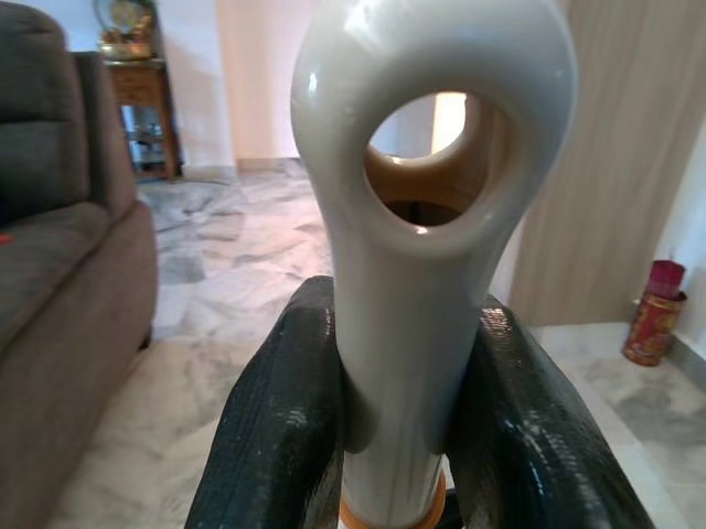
Operator: I want to know how far point (11, 141) is from the camera. Reply in plain English.
Robot: Its depth is about 84.6 cm.
Operator: Out of point (348, 451) and point (2, 135), which one is the farther away? Reply in plain English.
Robot: Point (2, 135) is further away.
Operator: In this picture, how far from the camera is point (52, 46)? Reply in plain English.
Robot: About 86.0 cm from the camera.
Operator: camera to point (434, 456) distance pls
Reply in plain English.
Robot: 8.0 cm or so.
Operator: How far is point (72, 476) from where the picture was taken? Reply in plain English.
Robot: Around 93.3 cm.
Operator: What's the 3D distance point (72, 476) to point (2, 135)? Reply in plain English.
Robot: Roughly 69.8 cm in a straight line.
